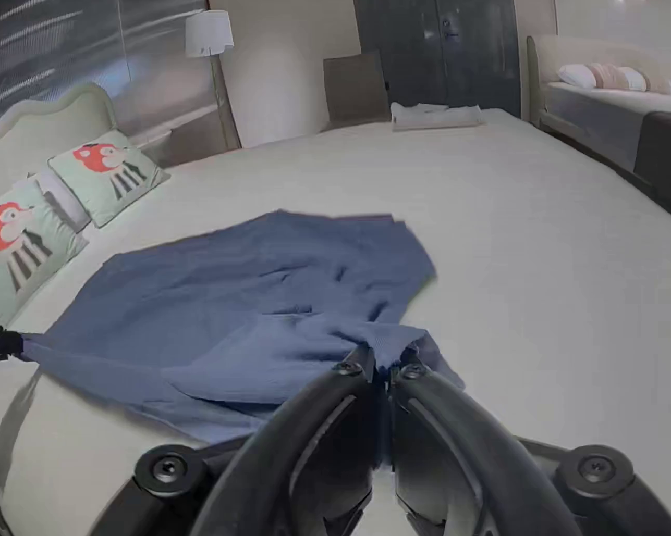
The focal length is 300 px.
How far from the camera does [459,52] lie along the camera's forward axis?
1951 millimetres

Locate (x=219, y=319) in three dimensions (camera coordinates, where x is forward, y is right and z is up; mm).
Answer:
(315, -128, -58)

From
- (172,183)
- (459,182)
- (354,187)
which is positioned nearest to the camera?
(459,182)

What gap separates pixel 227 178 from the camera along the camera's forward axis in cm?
87.7

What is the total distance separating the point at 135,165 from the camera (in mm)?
1022

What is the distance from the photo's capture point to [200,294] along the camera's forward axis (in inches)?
14.15

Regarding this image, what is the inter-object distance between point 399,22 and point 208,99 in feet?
5.984

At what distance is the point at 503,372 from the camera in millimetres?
204

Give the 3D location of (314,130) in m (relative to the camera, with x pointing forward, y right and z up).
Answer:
(2.587, -0.236, 1.275)

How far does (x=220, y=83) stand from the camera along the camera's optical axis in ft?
7.635

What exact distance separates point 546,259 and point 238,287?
36.7cm

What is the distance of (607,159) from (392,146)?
5.320 ft

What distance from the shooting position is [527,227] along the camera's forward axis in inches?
13.16

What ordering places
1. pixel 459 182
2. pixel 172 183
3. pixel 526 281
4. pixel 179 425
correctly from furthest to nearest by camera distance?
pixel 172 183, pixel 459 182, pixel 526 281, pixel 179 425

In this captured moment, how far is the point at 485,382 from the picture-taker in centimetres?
20.4

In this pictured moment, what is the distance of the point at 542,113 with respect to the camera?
1898mm

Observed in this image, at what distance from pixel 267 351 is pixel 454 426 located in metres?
0.190

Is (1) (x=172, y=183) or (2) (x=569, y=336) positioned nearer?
(2) (x=569, y=336)

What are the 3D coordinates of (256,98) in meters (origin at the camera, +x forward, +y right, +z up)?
(2.445, -0.811, 1.545)

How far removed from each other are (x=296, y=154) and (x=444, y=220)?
2.123 ft

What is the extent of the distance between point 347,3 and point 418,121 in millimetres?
2039

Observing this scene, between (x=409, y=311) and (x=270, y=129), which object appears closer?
(x=409, y=311)

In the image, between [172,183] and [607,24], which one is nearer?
[172,183]
